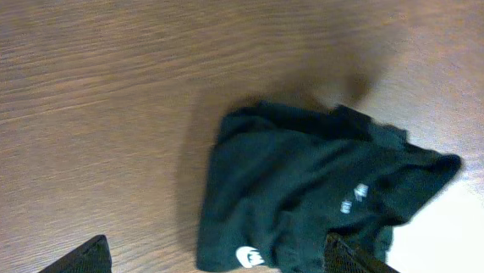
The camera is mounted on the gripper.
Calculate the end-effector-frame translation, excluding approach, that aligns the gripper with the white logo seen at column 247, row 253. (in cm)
right 2.5, down 10.9
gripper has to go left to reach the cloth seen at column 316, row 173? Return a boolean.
false
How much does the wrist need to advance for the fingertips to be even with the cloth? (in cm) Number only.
11.0
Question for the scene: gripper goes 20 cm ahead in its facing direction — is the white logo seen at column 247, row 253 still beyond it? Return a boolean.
false
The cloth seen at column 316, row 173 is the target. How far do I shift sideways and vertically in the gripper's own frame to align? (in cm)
right 7.5, down 3.5
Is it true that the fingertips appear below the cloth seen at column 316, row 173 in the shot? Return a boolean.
true
